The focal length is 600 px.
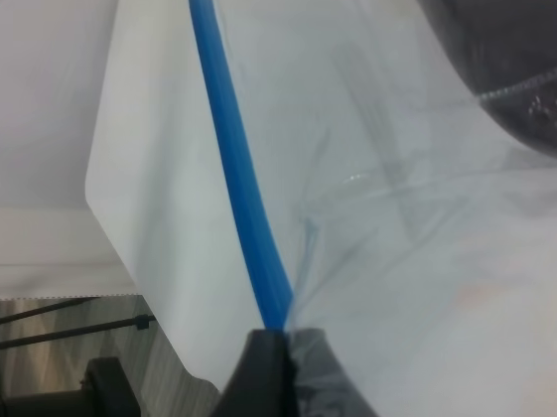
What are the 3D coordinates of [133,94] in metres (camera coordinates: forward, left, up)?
(0.709, 0.169, 0.133)

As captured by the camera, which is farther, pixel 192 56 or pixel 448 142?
pixel 192 56

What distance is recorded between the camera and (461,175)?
1.118 feet

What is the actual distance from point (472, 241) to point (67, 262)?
4.640ft

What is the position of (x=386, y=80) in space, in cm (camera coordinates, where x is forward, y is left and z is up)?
(39.0, -6.9, 8.1)

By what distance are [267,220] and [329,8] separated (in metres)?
0.158

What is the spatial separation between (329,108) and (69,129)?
624mm

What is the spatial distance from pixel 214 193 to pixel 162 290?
0.471ft

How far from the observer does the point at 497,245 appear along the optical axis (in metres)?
0.318

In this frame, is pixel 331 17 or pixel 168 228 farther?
pixel 168 228

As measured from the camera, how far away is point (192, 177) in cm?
57.7

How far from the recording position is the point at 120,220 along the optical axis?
72.4 centimetres

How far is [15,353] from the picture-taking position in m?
3.932

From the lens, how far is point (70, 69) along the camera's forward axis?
855 mm

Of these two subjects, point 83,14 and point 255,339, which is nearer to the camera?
point 255,339

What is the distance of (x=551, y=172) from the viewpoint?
30.1 centimetres

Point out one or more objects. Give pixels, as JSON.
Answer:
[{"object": "strip", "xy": [236, 171]}]

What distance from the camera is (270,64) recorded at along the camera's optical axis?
1.561 feet
